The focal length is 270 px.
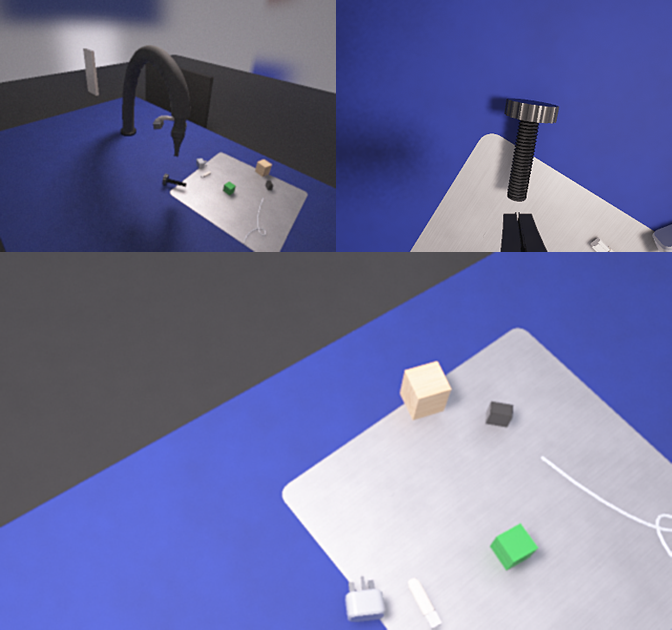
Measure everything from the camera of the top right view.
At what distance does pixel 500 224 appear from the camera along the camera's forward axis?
29.6 centimetres

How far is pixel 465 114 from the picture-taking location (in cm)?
27.5

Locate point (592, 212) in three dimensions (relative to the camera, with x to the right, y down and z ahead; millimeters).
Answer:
(94, 93, 289)

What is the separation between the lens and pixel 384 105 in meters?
0.277

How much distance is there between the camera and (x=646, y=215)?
28.8 cm

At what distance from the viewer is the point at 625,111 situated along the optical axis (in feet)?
0.884

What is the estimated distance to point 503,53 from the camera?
26.3 centimetres

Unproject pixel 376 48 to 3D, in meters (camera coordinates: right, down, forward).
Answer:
(-0.129, -0.077, 0.267)

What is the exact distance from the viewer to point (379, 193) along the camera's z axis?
0.295 metres

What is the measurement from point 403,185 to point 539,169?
0.151 meters

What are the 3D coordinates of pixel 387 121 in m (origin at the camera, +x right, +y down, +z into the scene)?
(-0.124, -0.004, 0.280)

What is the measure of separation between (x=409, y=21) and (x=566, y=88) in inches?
6.52

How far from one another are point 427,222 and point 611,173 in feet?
0.682

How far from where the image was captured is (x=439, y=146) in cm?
28.2

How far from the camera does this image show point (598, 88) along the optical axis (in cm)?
26.6
